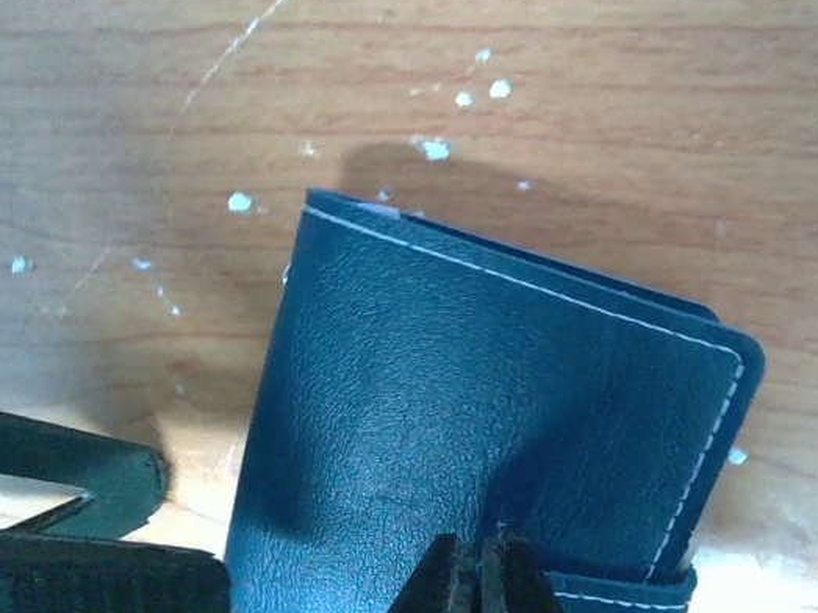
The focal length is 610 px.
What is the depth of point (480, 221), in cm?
11.1
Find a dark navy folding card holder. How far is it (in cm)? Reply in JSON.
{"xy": [469, 385], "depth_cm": 9.8}
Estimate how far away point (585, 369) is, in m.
0.094
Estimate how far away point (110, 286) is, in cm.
13.1
